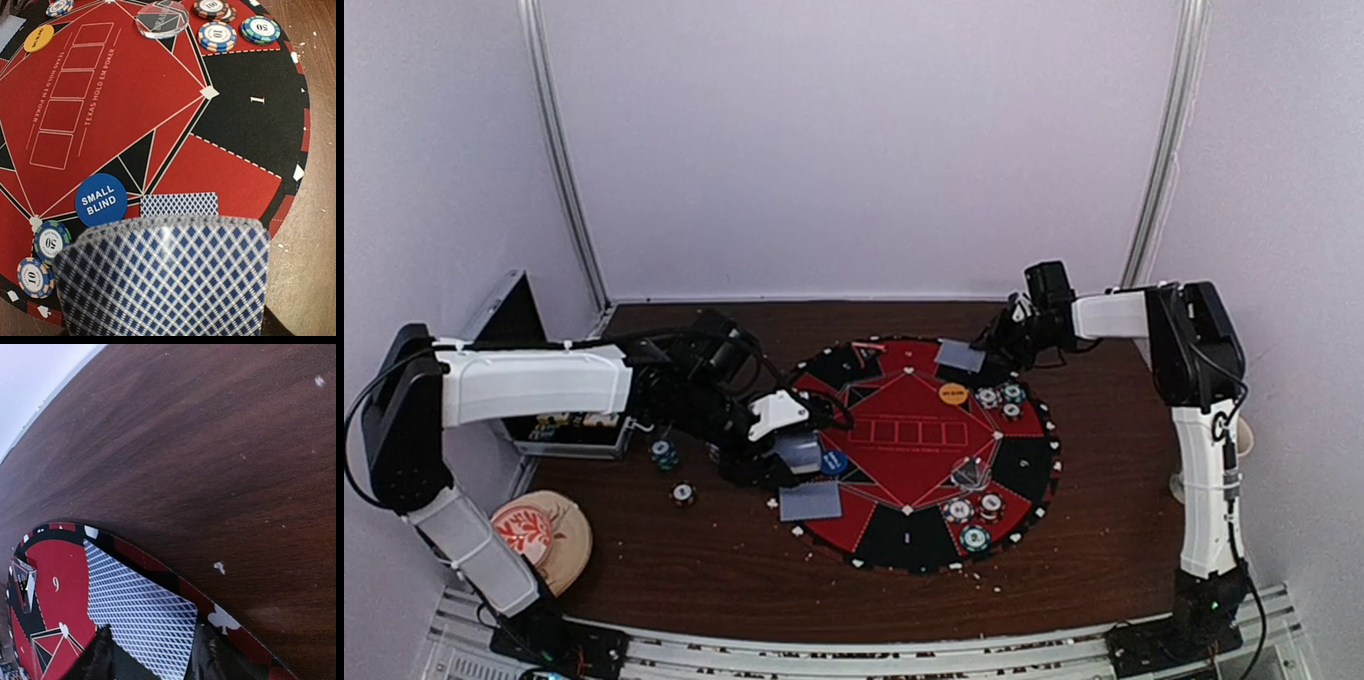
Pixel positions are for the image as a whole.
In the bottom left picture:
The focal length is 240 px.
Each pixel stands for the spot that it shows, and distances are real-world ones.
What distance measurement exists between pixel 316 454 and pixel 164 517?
0.07m

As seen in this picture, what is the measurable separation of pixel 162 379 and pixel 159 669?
16.0cm

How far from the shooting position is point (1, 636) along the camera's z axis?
380mm

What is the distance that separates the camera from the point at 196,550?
10.5cm

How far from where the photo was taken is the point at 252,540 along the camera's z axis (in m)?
0.09

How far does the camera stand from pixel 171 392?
11.2 centimetres

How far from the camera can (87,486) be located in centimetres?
15.4

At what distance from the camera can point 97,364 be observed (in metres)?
0.15

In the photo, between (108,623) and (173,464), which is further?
(108,623)

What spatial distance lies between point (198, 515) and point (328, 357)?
89 mm

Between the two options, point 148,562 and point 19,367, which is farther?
point 19,367

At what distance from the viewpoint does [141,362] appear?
12.5 cm

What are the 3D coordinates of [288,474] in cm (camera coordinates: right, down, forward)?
(4.5, -1.4, 8.1)

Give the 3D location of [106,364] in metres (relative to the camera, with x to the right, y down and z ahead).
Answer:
(-0.043, -0.107, 0.145)

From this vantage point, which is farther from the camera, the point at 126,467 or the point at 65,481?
the point at 65,481

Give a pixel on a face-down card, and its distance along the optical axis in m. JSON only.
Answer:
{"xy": [134, 613], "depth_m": 0.122}

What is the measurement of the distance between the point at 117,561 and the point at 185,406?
0.09m

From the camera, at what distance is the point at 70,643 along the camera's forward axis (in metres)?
0.17
